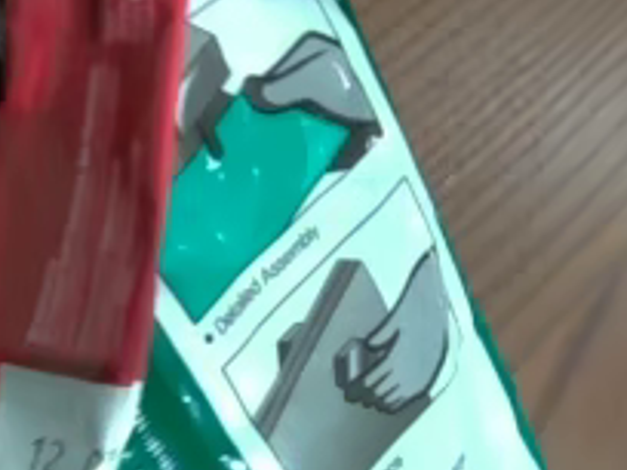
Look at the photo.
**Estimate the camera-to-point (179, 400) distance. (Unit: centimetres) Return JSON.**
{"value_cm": 14.7}

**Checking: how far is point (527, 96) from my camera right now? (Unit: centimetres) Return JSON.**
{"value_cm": 23.0}

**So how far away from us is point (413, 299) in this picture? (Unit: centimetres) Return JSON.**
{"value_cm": 18.4}

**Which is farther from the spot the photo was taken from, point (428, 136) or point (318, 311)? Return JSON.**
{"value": "point (428, 136)"}

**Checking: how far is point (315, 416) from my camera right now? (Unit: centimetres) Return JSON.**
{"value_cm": 17.0}

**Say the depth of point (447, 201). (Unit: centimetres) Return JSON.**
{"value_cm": 21.3}

